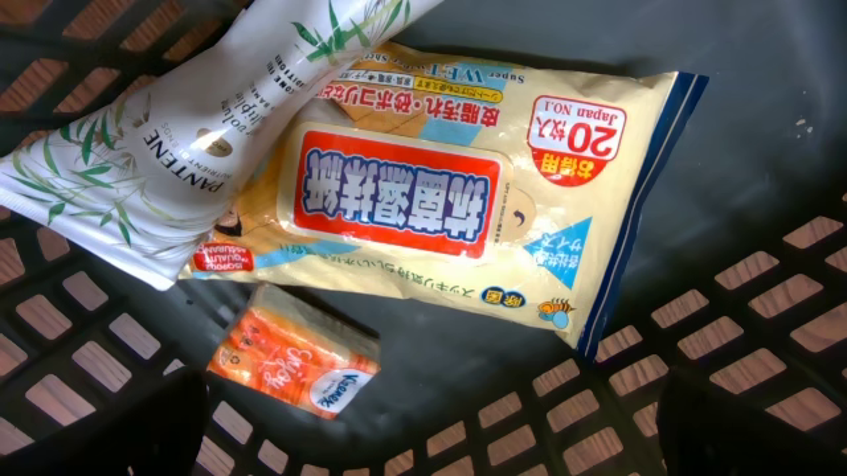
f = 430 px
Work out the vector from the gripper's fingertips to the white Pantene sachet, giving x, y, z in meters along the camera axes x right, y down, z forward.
(-0.072, -0.072, 0.042)

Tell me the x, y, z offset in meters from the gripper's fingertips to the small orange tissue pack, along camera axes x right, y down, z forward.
(-0.064, 0.027, 0.119)

